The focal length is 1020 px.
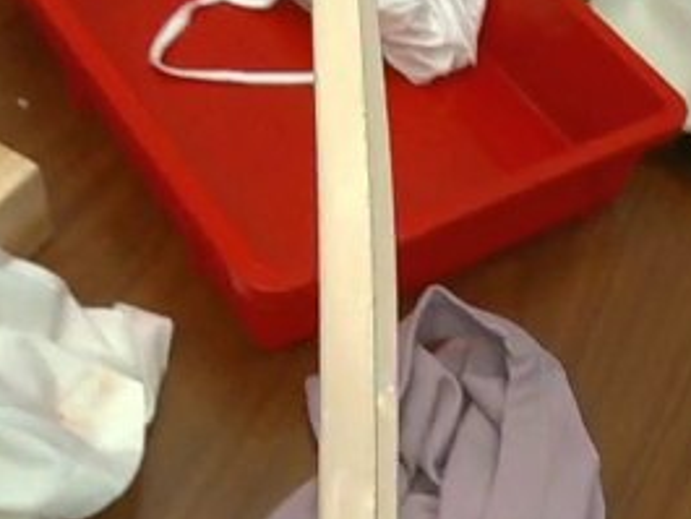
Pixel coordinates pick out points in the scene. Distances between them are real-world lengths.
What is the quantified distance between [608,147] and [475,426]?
0.173 metres

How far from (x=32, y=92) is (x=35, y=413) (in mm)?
259

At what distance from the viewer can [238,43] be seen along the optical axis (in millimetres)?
689

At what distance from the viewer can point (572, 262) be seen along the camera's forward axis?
1.996 ft

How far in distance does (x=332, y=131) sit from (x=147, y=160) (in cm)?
41.3

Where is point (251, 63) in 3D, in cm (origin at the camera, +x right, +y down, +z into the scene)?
(-5.9, -12.2, 67.8)

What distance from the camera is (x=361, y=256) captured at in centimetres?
12.7

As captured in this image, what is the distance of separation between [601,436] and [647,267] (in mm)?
130

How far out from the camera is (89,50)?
561 millimetres

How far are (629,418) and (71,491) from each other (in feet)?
0.962

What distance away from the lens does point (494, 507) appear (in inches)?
17.44

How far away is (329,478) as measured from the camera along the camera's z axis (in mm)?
117

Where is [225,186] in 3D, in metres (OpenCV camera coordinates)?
(-0.069, -0.040, 0.609)

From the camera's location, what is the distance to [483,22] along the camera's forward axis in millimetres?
708

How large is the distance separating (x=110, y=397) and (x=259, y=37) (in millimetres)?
293

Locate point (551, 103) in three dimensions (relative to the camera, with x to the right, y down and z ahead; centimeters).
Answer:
(13.4, -10.0, 67.4)

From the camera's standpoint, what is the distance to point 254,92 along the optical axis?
66.3 cm

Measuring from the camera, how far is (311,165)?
2.061 feet
